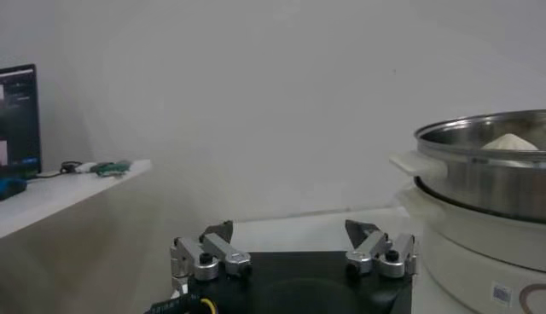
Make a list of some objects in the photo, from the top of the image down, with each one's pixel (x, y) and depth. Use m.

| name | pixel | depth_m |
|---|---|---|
| black computer monitor | [20, 137] | 0.620 |
| white electric steamer pot | [483, 212] | 0.306 |

